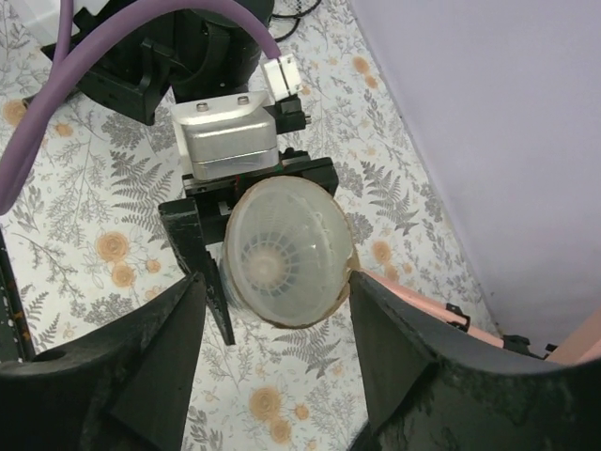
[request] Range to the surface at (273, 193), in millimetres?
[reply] 189 mm
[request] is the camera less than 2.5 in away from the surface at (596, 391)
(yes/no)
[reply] yes
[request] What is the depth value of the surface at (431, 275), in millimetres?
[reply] 741 mm
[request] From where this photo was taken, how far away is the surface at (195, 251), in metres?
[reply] 0.242 m
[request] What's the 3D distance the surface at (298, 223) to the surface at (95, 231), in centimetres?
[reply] 41.3 cm
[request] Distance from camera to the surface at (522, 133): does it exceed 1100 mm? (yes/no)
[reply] no
